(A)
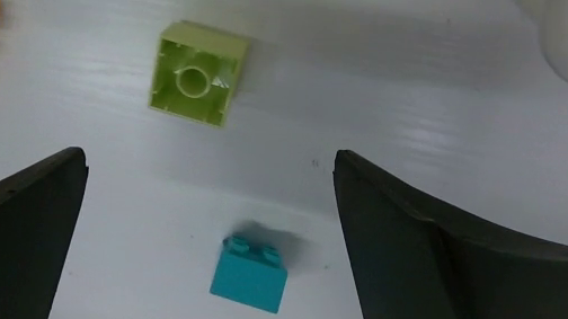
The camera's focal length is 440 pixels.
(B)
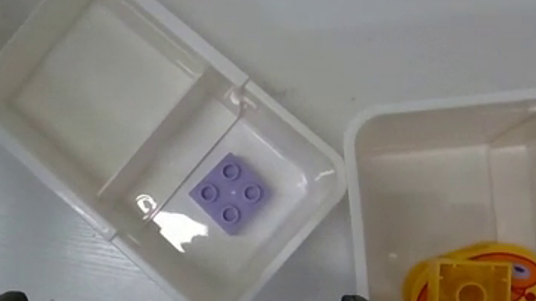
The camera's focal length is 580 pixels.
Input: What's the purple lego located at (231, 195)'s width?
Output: 3.4 cm.
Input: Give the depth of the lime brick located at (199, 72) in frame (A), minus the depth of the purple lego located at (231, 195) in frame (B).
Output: -13.8 cm.
